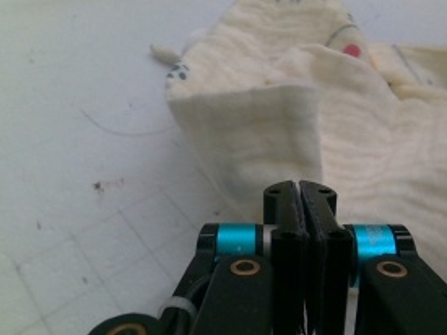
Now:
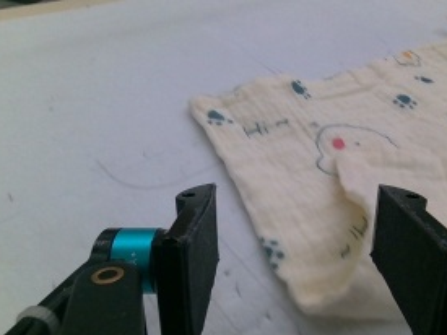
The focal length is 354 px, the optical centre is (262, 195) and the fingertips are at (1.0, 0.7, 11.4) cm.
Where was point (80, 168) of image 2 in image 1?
[64, 116]
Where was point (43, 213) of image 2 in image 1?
[25, 158]
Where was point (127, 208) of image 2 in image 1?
[115, 154]
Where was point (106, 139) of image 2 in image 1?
[90, 89]
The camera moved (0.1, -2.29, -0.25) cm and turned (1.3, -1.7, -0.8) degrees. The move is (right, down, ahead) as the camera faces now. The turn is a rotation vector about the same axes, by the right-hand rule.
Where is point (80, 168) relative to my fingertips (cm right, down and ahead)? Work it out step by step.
Same point in image 1: (64, 116)
Lens distortion: small
Without the rotation = (64, 116) rotated by (-1.3, 1.7, 0.8) degrees = (80, 123)
Parallax in y = 123 - 168 = -45 px
Pixels from centre = 123 - 195 = -72 px
Depth = (focal length · move down - pixels from centre · move ahead) / parallax = (354 · (-2.29) - (-72) · (-0.25)) / (-45) = (-810.66 - 18) / (-45) = -828.66 / (-45) = 18.4 cm
Right of the camera = (x - centre x) · depth / focal length = (80 - 262) · 18.4 / 354 = -9.5 cm
Down from the camera = (y - centre y) · depth / focal length = (168 - 195) · 18.4 / 354 = -1.4 cm
Offset = (right, down, depth) - fingertips = (-9.5, -1.4, 18.4) - (1.0, 0.7, 11.4) = (-10.5, -2.1, 7.0) cm
Would closing now pinch that exact spot? no
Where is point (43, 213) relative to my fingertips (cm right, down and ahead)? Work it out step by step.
Same point in image 1: (25, 158)
Lens distortion: small
Without the rotation = (25, 158) rotated by (-1.3, 1.7, 0.8) degrees = (41, 164)
Parallax in y = 164 - 213 = -49 px
Pixels from centre = 164 - 195 = -31 px
Depth = (focal length · move down - pixels from centre · move ahead) / parallax = (354 · (-2.29) - (-31) · (-0.25)) / (-49) = (-810.66 - 7.75) / (-49) = -818.41 / (-49) = 16.7 cm
Right of the camera = (x - centre x) · depth / focal length = (43 - 262) · 16.7 / 354 = -10.3 cm
Down from the camera = (y - centre y) · depth / focal length = (213 - 195) · 16.7 / 354 = 0.8 cm
Offset = (right, down, depth) - fingertips = (-10.3, 0.8, 16.7) - (1.0, 0.7, 11.4) = (-11.3, 0.1, 5.3) cm
Would closing now pinch that exact spot? no
